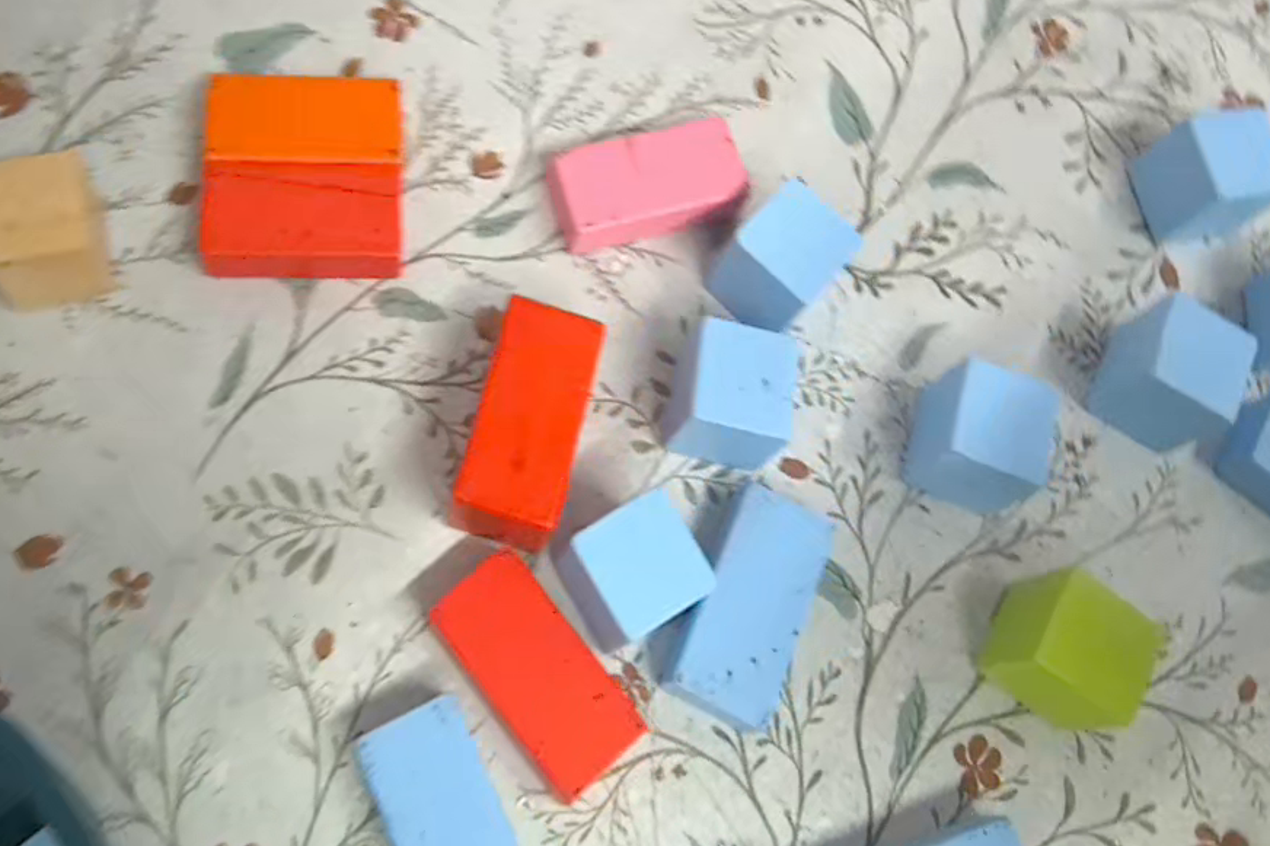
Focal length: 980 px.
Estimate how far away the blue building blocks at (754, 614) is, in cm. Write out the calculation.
Real size ≈ 6.2 cm
Endpoints: (710, 712), (803, 507)
Size in pixels = sqrt((803 - 710)^2 + (712 - 507)^2) = 225 px
Depth = focal length * real size / size in pixels = 980 * 6.2 / 225 = 27.0 cm
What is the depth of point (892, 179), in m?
0.33
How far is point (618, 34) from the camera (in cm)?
33.4
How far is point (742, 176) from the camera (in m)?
0.31
